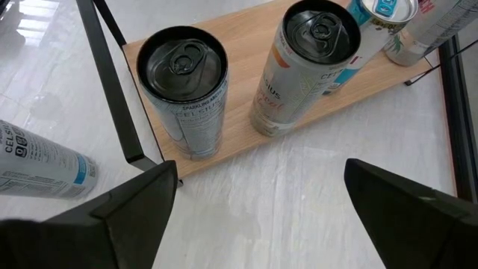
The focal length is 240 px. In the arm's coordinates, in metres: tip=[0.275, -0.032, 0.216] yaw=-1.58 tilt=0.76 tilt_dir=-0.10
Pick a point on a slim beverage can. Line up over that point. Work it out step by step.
Slim beverage can: at (444, 16)
Going straight down, the gripper lands at: (232, 215)
Gap right in the picture ≈ 0.227 m
Gap up in the picture ≈ 0.203 m
Picture right, in the arm's axes = (cos(yaw), sin(yaw)) = (cos(-1.58), sin(-1.58)) = (-0.009, -1.000)
Picture up, in the arm's axes = (-sin(yaw), cos(yaw)) = (1.000, -0.009)
Move = gap right × picture right + gap up × picture up = 0.227 × (-0.009, -1.000) + 0.203 × (1.000, -0.009) = (0.201, -0.229) m
New position = tip + move = (0.275, -0.032) + (0.201, -0.229) = (0.476, -0.261) m
Distance to move = √(0.201² + (-0.229)²) = 0.305 m
Lined up to begin with (within 0.02 m)? 0.305 ≥ 0.02, so no
